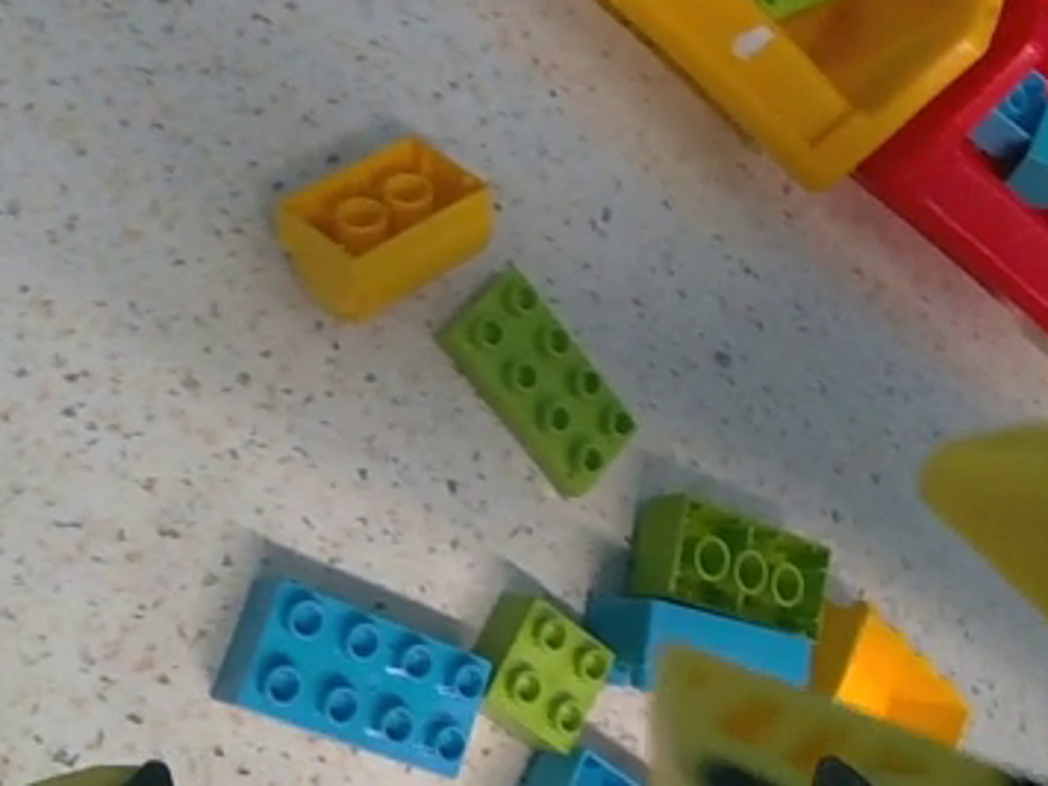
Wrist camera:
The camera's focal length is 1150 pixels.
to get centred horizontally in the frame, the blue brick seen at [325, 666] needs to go right.
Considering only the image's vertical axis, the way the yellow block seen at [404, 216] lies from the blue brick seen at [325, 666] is up.
